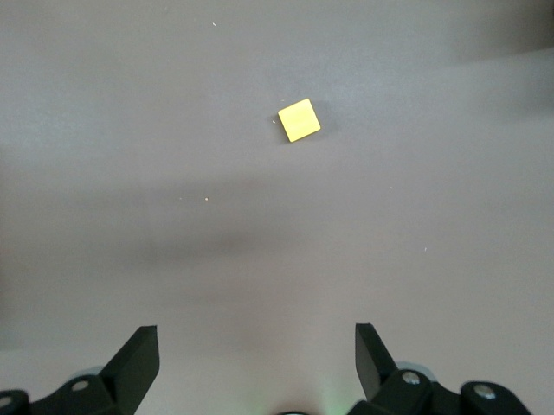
The lateral move that lines the hand up with the block at x=299, y=118 is 4.4 cm to the right.
Seen from the wrist camera, the block at x=299, y=118 sits off the gripper axis vertically, at 15.3 cm up.
In this image, the depth of the block at x=299, y=118 is roughly 49.5 cm.
